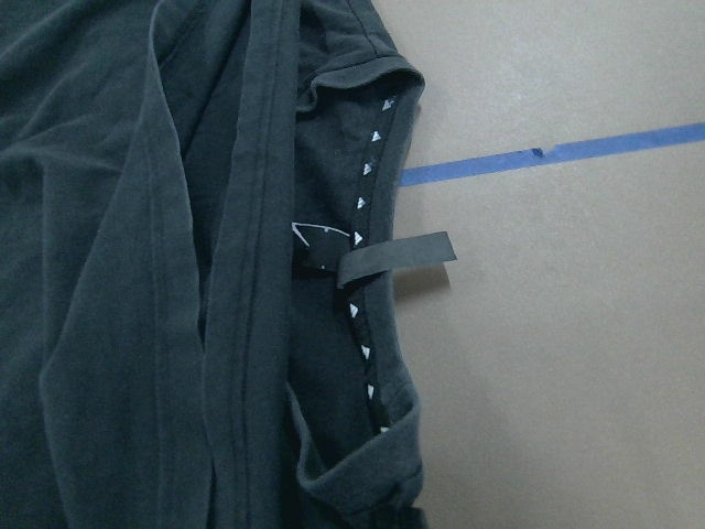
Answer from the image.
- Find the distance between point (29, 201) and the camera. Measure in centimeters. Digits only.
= 26.3
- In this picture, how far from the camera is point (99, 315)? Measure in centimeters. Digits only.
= 22.0
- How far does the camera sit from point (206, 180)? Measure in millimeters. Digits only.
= 252
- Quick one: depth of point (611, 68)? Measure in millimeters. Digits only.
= 266
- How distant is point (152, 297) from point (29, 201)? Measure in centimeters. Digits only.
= 10.4
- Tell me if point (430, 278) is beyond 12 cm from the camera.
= yes
